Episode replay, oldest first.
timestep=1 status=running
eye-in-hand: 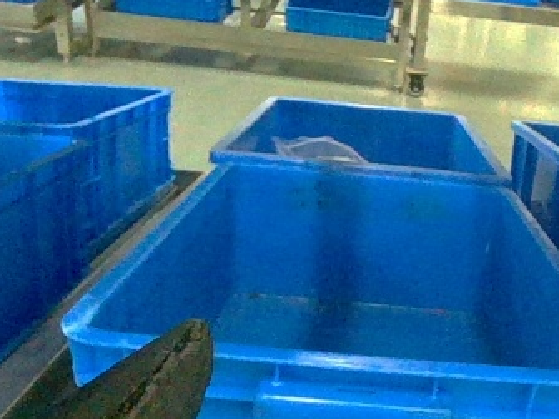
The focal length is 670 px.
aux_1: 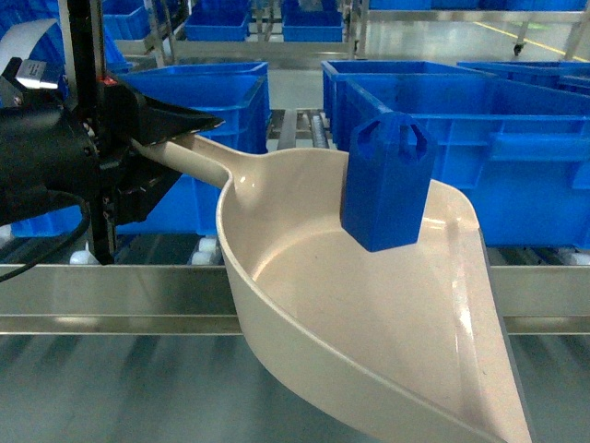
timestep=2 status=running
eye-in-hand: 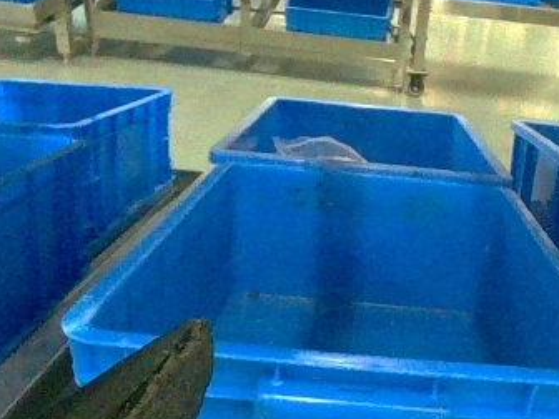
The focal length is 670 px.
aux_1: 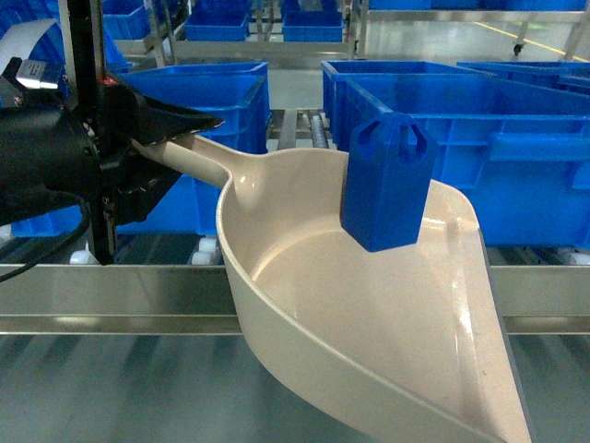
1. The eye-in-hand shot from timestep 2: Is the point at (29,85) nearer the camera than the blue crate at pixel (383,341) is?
No
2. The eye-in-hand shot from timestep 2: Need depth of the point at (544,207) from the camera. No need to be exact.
Looks like 91 cm.
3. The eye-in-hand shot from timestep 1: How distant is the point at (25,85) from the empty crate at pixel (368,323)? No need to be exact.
Around 76 cm, point to point.
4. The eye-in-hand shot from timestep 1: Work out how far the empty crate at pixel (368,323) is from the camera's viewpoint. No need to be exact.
74 cm, roughly.
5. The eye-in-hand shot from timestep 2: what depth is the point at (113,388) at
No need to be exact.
Roughly 9 cm from the viewpoint.
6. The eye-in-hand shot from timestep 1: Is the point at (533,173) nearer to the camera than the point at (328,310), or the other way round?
The point at (328,310) is closer.
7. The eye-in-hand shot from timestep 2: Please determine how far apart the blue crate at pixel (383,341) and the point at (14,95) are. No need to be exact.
Straight line: 79 cm.
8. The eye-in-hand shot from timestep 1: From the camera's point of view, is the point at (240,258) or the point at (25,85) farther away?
It would be the point at (25,85).
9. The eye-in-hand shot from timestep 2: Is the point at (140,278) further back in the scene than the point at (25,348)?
No
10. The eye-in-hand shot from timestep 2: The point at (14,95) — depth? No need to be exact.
That's 118 cm.
